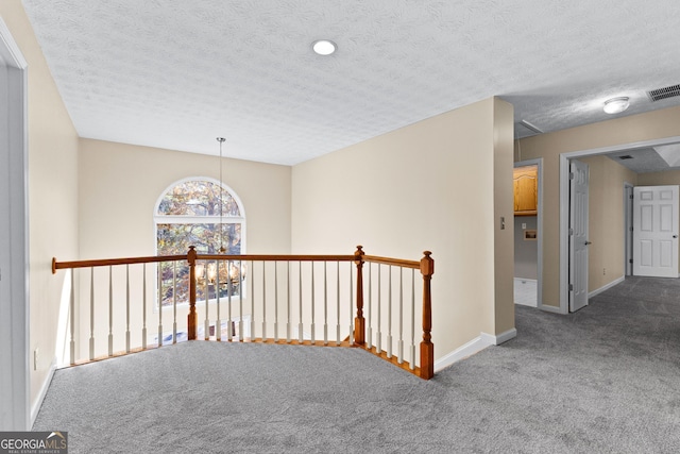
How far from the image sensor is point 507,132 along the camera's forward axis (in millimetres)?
3174

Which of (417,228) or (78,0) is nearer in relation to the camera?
(78,0)

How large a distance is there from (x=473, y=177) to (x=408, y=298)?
168cm

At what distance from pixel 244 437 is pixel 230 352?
1.24 metres

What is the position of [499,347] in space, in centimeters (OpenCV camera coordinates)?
(146, 110, 298)

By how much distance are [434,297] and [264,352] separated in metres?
1.91

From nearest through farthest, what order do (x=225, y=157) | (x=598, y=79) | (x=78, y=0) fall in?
(x=78, y=0) → (x=598, y=79) → (x=225, y=157)

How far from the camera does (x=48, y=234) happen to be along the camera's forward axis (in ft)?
8.04

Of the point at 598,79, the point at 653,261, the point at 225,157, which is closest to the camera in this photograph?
the point at 598,79

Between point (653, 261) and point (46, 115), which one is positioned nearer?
point (46, 115)

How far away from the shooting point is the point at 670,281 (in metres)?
6.17

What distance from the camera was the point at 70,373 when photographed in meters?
2.51

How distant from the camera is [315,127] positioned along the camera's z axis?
3932 mm

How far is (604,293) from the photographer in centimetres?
518

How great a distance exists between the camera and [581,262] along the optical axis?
439cm

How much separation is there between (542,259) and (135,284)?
18.5 feet

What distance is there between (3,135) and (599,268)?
703 centimetres

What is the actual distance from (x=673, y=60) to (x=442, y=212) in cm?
205

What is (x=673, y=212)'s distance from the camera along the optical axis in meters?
6.54

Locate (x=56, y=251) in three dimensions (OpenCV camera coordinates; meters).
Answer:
(-2.43, 0.21, 2.80)

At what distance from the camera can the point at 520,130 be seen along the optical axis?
4.11 metres

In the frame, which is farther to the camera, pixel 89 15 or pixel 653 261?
pixel 653 261

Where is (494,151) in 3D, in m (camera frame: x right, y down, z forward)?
(1.44, -0.70, 3.03)
